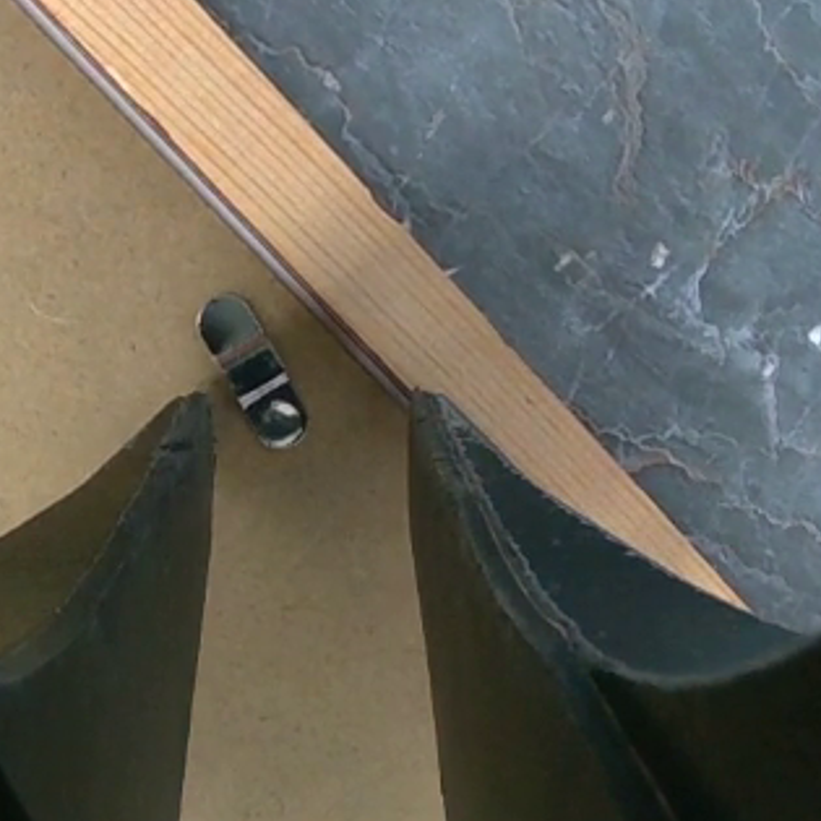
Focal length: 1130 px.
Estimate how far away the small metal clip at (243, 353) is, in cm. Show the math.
Actual span ≈ 2.3 cm
Endpoints: (214, 301), (294, 444)
Span in pixels = √((294 - 214)² + (444 - 301)²) = 164 px
Distance = focal length · actual span / span in pixels = 1130 · 2.3 / 164 = 15.8 cm
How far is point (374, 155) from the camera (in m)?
0.165
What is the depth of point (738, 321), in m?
0.180
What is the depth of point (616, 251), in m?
0.174
